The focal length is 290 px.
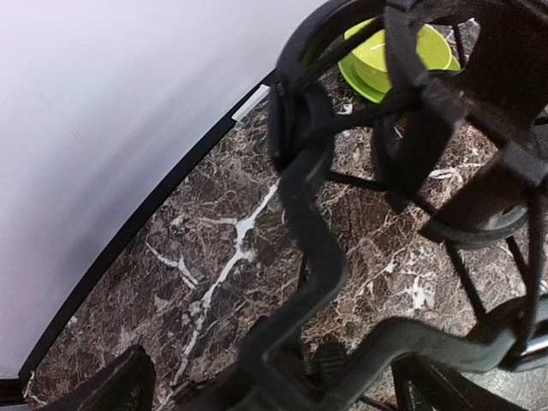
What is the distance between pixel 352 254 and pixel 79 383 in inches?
11.98

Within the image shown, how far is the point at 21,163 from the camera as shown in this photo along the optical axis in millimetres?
170

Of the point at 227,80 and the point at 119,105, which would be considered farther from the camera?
the point at 227,80

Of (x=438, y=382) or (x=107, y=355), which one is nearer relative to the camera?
(x=438, y=382)

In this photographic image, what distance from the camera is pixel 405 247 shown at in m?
0.23

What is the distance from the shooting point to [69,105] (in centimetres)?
18.2

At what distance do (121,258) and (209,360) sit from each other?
13.6 centimetres

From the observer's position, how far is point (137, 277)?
0.26 m

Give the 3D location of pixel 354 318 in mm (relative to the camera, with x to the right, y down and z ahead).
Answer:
(69, 88, 214)

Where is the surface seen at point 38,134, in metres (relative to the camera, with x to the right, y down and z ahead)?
(-0.173, -0.054, 0.171)

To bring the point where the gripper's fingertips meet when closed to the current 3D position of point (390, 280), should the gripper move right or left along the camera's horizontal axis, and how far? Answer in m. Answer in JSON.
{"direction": "right", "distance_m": 0.097}

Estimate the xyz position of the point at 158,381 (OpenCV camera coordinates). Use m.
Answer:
(-0.096, 0.156, 0.218)

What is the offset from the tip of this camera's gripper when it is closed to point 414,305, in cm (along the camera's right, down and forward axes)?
(11.7, 2.6, 11.5)

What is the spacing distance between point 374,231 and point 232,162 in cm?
15.0

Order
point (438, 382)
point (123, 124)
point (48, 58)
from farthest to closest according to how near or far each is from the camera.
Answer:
point (123, 124) > point (48, 58) > point (438, 382)

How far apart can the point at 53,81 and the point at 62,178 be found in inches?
3.36

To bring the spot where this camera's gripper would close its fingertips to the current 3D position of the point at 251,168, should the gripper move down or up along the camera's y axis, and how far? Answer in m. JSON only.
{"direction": "up", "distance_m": 0.091}

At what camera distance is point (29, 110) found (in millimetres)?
155

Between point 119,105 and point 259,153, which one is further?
point 259,153

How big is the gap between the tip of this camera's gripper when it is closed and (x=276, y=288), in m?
0.14

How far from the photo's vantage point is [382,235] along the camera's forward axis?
0.23 metres

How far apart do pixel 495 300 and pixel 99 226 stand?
384 mm

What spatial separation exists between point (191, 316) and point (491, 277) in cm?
26.6

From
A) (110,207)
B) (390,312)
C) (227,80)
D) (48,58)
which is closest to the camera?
(48,58)

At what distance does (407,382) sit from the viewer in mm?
78

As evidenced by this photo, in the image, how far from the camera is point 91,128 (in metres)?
0.21

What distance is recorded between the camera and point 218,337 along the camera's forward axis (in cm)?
22.6
